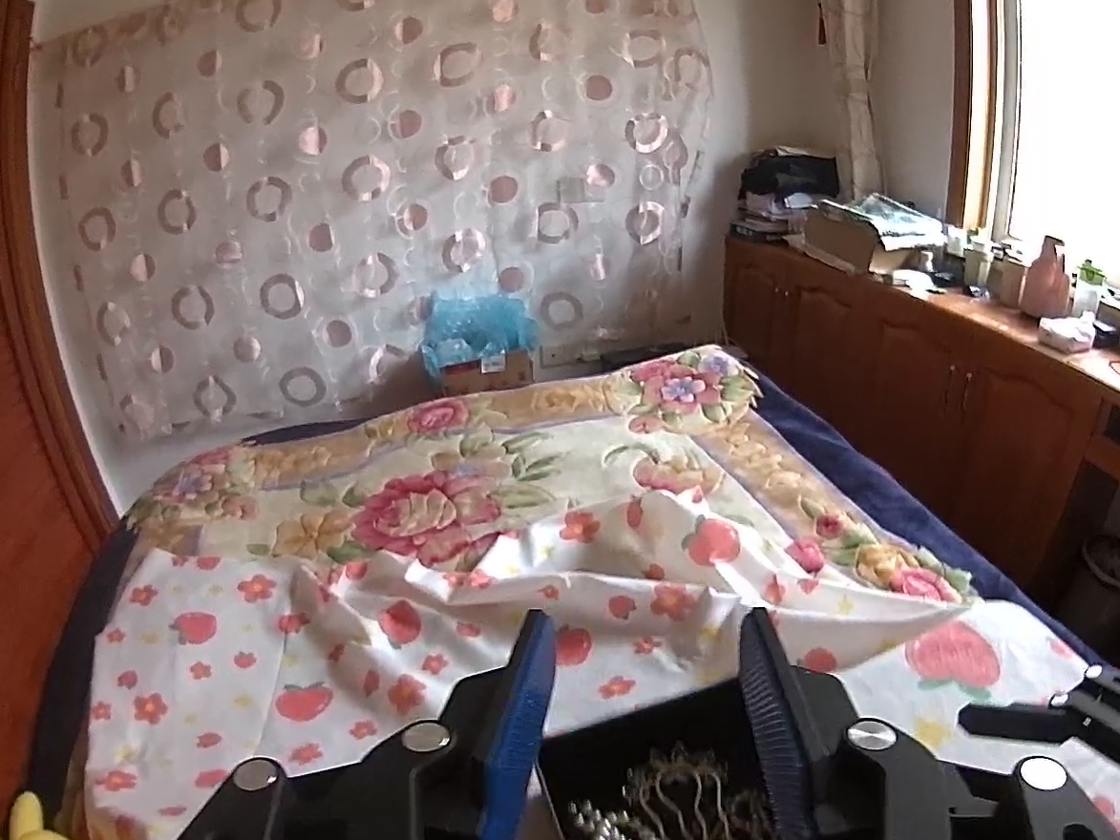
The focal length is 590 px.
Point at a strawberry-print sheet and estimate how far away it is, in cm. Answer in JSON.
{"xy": [222, 658], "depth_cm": 62.7}
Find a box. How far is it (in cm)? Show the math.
Position in the image: (509, 369)
Edges: (441, 379), (533, 366)
Span in pixels = sqrt((533 - 441)**2 + (379 - 366)**2) = 93 px
Physical span ~ 29.2 cm
Distance = focal length * physical span / span in pixels = 590 * 29.2 / 93 = 185.2 cm
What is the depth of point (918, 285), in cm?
148.1
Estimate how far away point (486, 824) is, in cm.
6.6
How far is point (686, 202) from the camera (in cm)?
195.4
